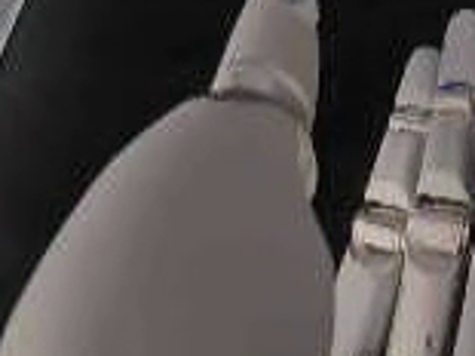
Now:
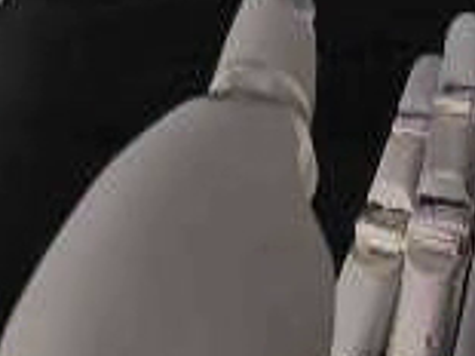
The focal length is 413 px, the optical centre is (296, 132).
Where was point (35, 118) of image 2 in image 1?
[98, 44]
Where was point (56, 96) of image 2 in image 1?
[118, 20]
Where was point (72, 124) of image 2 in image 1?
[136, 44]
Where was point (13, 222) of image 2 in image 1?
[86, 148]
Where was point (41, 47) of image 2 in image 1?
out of view
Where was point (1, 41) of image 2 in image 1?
out of view
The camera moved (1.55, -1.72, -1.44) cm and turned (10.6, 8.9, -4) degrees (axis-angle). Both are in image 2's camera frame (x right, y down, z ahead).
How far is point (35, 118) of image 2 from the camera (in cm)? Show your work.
Same point in image 1: (98, 44)
Lens distortion: too large to triangulate
Depth by eye ≈ 105.3 cm
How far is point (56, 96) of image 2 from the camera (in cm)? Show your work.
Same point in image 1: (118, 20)
Lens distortion: too large to triangulate
Depth by eye ≈ 107.5 cm
